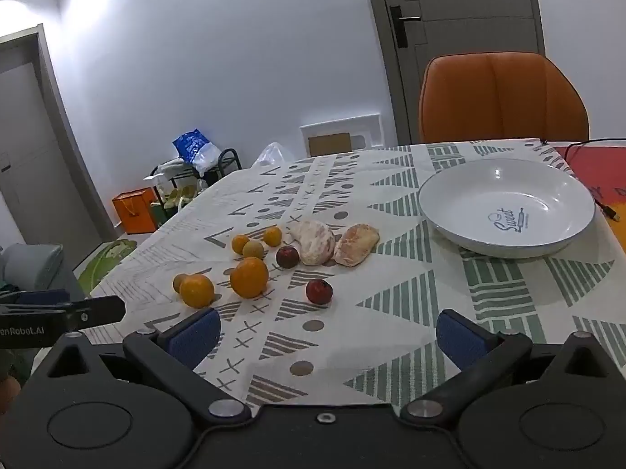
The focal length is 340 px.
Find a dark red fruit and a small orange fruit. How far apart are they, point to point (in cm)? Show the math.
Dark red fruit: at (288, 256), depth ≈ 37.4 cm
Small orange fruit: at (249, 277), depth ≈ 33.3 cm
Difference across the image ≈ 3.9 cm
Depth difference = 37.4 - 33.3 = 4.1 cm
Distance = √(difference across the image² + depth difference²) = √(3.9² + 4.1²) = 5.7 cm
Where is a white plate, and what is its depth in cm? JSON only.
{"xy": [504, 207], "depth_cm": 37.2}
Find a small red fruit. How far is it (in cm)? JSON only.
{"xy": [317, 289], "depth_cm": 30.8}
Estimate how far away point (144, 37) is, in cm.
176.1
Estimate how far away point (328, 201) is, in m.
0.479
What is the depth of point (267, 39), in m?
1.667
